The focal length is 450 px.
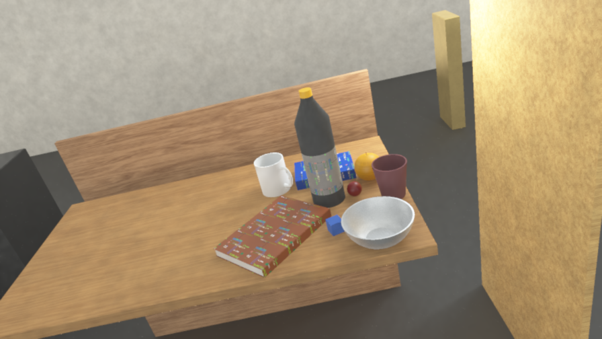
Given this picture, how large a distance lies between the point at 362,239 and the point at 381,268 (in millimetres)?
984

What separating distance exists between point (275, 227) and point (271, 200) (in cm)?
17.0

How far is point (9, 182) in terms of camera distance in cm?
212.2

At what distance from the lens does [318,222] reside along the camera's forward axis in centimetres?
110.5

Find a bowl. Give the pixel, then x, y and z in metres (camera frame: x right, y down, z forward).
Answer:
(378, 222), at (0.182, 0.124, 1.060)

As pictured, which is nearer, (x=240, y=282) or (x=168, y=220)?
(x=240, y=282)

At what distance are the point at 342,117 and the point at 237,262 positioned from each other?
0.707m

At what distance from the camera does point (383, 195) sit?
114.5 cm

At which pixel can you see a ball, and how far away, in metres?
(354,188), 1.173 metres

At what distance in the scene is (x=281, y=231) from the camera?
1091 millimetres

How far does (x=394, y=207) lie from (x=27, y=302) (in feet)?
3.013

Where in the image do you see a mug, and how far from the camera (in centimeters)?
(273, 175), 125.5 centimeters

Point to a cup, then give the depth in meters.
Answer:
(391, 178), 1.096 meters

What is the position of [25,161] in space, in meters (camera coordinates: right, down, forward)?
(-1.386, -0.042, 2.272)

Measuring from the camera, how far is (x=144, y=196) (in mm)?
1472

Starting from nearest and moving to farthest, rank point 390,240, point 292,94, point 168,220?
point 390,240 < point 168,220 < point 292,94

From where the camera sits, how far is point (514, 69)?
3.737 feet

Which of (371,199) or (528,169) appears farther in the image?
(528,169)

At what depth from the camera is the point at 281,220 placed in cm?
113.2

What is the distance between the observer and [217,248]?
1.086m

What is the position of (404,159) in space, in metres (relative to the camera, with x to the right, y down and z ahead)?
(0.258, -0.024, 1.121)
